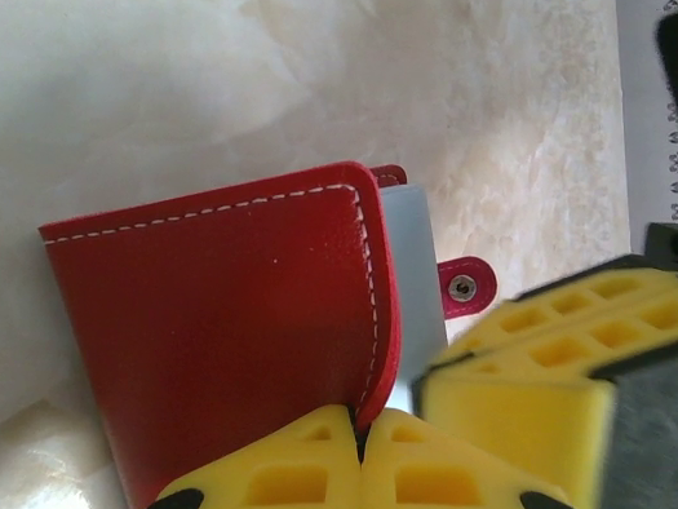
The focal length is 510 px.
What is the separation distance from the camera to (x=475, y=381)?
10.3cm

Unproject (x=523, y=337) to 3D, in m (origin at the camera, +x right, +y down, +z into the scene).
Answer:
(0.042, 0.019, 0.113)

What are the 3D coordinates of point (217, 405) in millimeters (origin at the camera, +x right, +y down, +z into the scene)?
(-22, 28, 94)

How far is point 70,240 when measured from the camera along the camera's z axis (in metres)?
0.091

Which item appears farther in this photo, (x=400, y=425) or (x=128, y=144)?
(x=128, y=144)

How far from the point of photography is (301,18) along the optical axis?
151 mm

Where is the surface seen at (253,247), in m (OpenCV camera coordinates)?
(-0.014, -0.001, 0.086)

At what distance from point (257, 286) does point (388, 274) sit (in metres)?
0.022

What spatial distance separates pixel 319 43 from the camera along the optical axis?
15.7 cm

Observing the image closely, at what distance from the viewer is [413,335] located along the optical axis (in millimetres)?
115

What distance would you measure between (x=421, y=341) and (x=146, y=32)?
9.3cm

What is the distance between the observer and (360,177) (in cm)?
8.3

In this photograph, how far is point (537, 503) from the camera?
0.060 metres

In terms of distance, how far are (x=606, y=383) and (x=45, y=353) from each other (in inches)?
4.07

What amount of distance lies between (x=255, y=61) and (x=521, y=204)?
204 millimetres

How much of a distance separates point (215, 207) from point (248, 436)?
1.68 inches

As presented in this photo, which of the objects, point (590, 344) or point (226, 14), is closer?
point (590, 344)

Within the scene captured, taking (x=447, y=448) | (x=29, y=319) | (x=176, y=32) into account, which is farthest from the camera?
(x=176, y=32)

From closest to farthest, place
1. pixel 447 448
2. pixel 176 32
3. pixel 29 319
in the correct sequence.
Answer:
1. pixel 447 448
2. pixel 29 319
3. pixel 176 32

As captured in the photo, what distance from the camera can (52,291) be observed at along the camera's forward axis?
9.9 centimetres

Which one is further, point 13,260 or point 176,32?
point 176,32

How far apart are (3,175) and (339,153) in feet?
0.316

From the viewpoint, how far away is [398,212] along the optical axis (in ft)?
0.372
